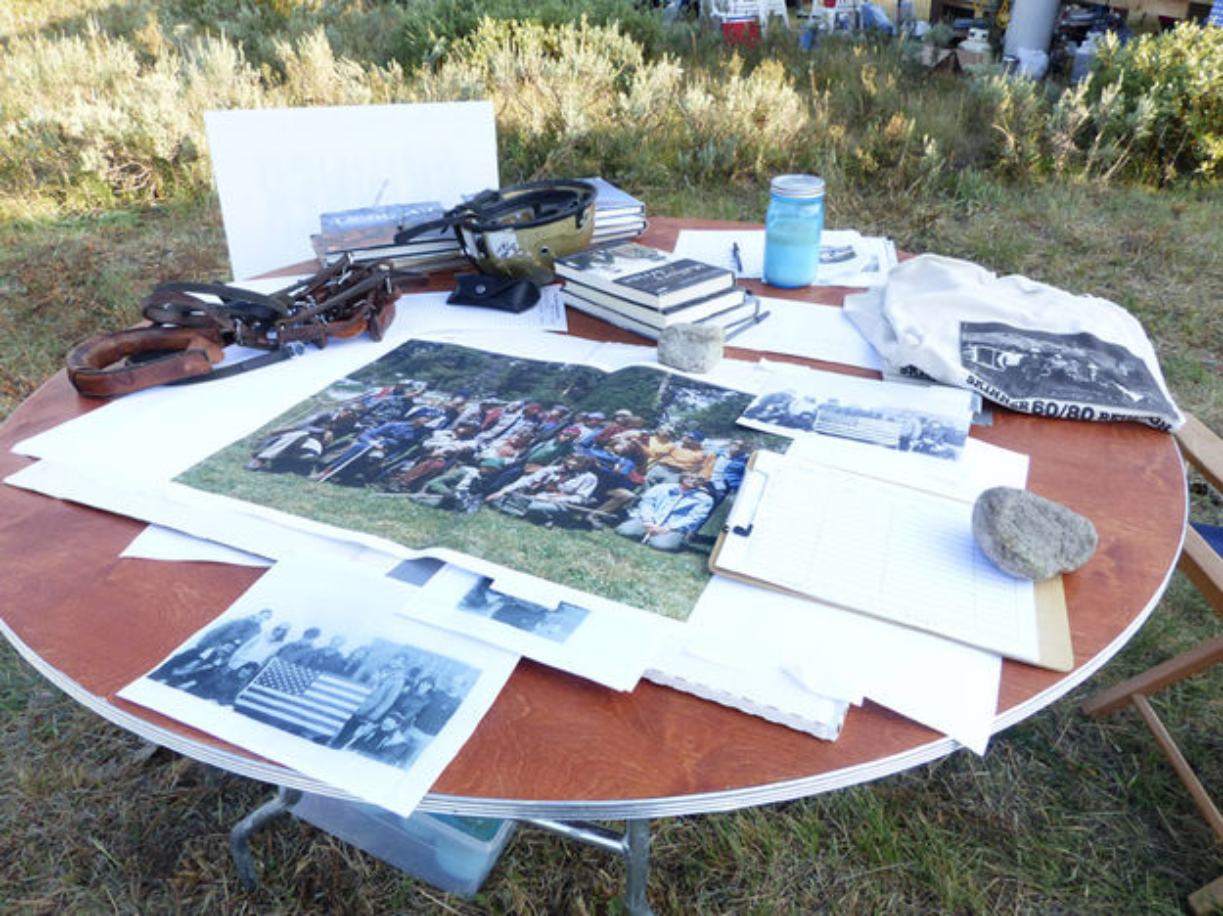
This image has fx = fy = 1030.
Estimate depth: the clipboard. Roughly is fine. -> 83 cm
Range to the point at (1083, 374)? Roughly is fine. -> 111 cm
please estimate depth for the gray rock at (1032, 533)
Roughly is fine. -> 84 cm
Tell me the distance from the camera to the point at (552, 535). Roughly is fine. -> 88 cm
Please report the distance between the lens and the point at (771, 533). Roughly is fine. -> 88 cm
